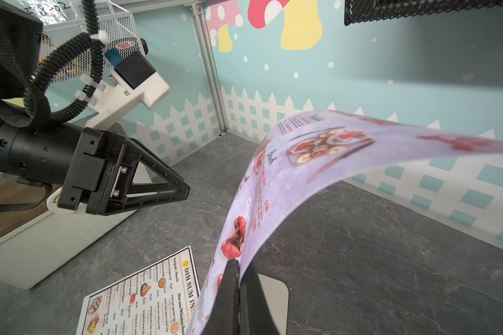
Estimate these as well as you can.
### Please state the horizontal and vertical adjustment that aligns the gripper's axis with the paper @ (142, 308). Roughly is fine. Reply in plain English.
It needs 170 mm left and 268 mm down.

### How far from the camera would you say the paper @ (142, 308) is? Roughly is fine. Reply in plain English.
331 mm, roughly.

